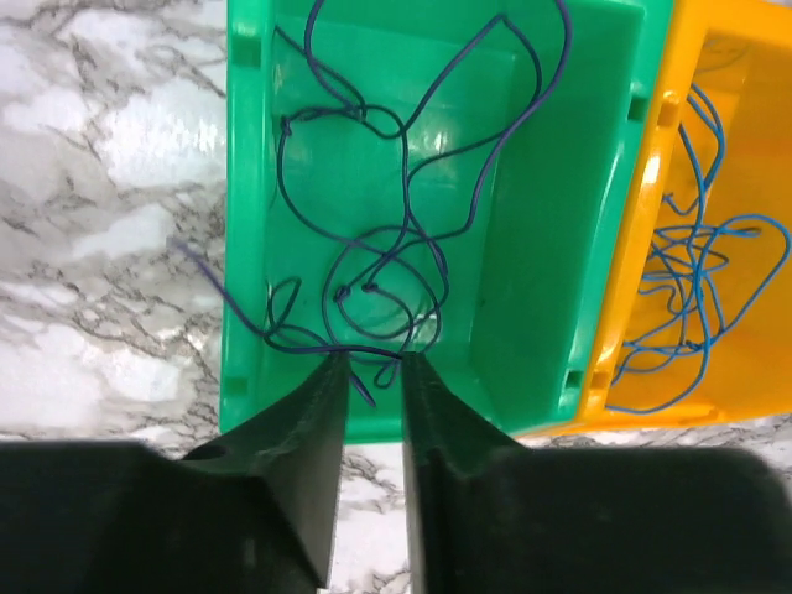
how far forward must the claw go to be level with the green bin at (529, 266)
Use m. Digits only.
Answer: 0.051
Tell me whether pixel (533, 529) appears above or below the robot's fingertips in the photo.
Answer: below
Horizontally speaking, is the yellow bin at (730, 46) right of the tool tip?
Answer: yes
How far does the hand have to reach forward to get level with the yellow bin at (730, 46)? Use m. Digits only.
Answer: 0.080
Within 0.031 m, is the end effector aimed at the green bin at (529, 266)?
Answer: no
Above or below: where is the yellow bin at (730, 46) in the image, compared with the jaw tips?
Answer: above
